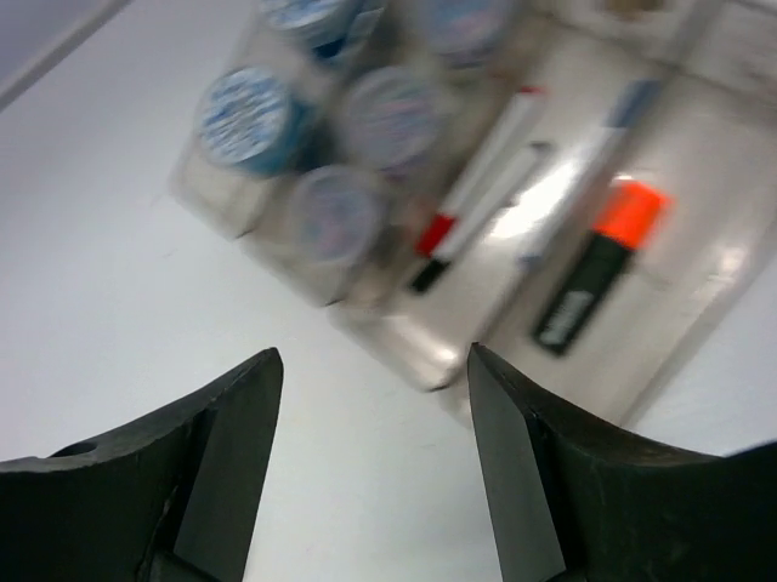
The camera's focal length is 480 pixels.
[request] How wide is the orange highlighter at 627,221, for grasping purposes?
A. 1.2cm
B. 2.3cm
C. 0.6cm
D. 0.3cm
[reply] B
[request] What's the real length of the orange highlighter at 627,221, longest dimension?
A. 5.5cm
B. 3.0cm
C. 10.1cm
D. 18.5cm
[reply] C
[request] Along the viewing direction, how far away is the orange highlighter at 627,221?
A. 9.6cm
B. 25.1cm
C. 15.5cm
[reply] B
